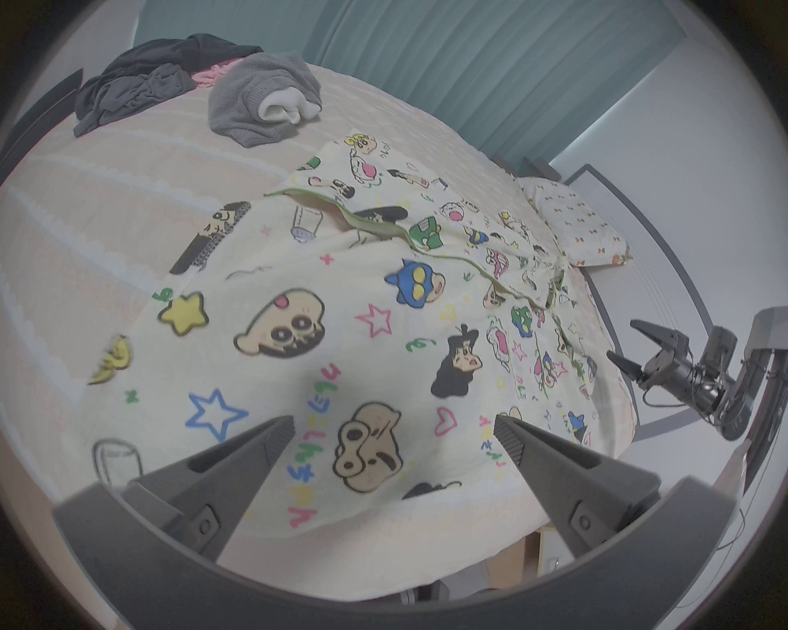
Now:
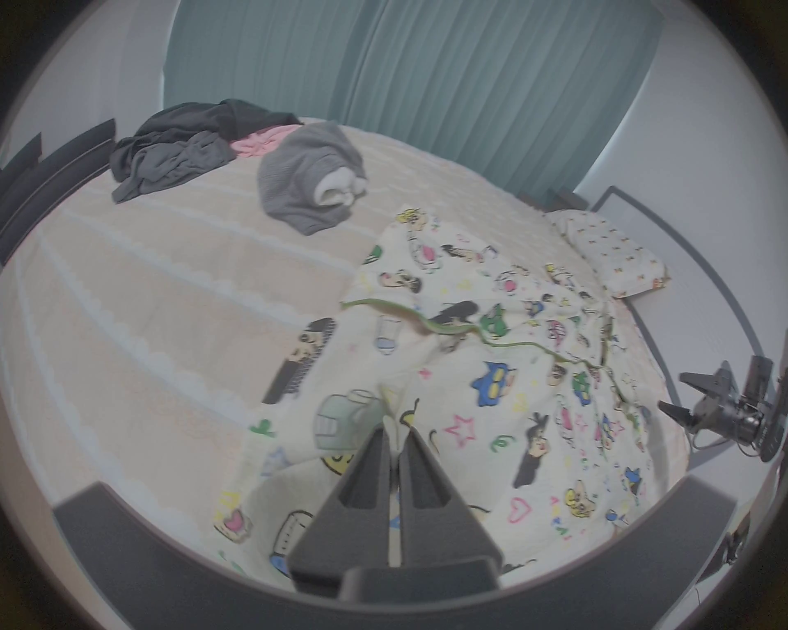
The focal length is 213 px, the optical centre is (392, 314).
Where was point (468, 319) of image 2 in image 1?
[396, 223]
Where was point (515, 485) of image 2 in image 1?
[435, 392]
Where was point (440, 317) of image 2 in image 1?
[364, 213]
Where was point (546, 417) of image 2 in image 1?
[474, 331]
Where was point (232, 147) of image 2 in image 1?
[192, 78]
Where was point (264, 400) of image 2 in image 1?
[171, 271]
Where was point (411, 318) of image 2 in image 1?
[332, 212]
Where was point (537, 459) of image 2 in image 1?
[465, 373]
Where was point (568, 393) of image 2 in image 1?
[505, 319]
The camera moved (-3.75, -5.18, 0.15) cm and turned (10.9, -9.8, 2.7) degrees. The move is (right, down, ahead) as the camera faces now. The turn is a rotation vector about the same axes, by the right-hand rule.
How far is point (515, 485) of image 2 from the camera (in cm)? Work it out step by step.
Match in image 1: (435, 392)
Lens distortion: too large to triangulate
Depth: about 11.6 cm
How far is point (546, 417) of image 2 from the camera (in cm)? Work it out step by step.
Match in image 1: (474, 331)
Lens distortion: too large to triangulate
Depth: about 16.1 cm
